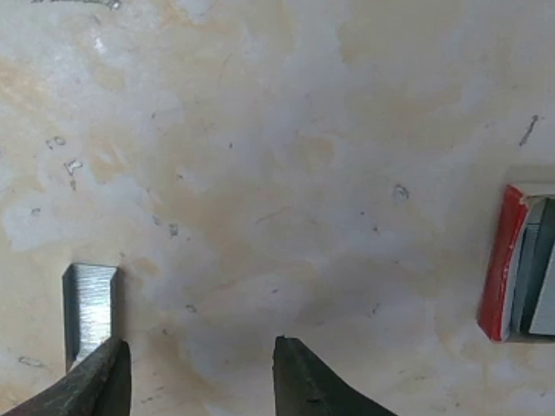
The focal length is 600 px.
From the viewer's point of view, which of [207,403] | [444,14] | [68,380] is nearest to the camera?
[68,380]

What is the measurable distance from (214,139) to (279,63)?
22 mm

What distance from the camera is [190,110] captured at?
13.8cm

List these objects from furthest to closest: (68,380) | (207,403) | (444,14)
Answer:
(207,403) > (444,14) > (68,380)

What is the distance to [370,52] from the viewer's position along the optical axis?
136mm

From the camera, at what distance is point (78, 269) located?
150mm

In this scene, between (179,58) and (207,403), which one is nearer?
(179,58)

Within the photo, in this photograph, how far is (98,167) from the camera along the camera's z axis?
0.465 ft

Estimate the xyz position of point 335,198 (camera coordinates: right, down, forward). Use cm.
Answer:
(1.4, -0.2, 14.6)

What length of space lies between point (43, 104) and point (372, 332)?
9.9cm

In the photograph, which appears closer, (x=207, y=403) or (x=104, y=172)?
(x=104, y=172)

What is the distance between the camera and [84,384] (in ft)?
0.334

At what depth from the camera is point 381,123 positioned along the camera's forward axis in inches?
5.54

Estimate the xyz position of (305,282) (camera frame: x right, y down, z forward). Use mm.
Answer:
(7, 19, 153)

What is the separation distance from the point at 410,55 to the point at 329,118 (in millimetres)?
21

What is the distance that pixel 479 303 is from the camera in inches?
6.14

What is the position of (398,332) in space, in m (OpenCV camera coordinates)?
(0.031, 0.033, 0.158)

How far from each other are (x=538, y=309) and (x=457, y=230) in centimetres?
2.7

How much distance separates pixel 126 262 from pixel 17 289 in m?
0.031

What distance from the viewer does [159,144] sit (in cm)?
14.1

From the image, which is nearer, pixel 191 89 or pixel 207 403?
pixel 191 89

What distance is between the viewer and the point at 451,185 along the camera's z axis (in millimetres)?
146

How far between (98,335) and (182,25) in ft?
0.269
